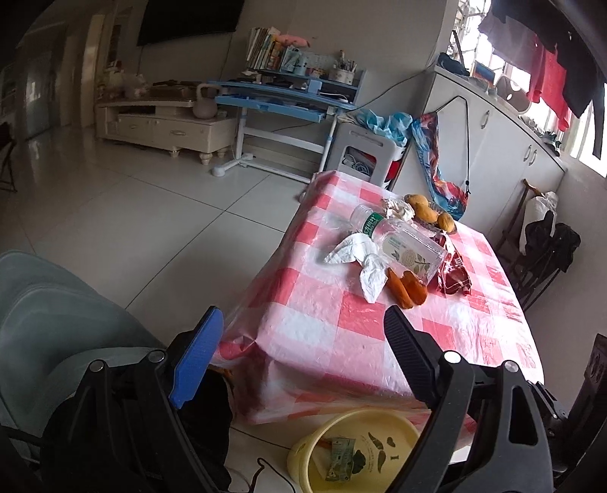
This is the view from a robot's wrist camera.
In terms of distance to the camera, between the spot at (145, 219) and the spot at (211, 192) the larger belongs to the spot at (211, 192).
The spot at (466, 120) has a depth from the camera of 89.8 cm.
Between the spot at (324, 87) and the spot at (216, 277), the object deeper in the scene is the spot at (324, 87).
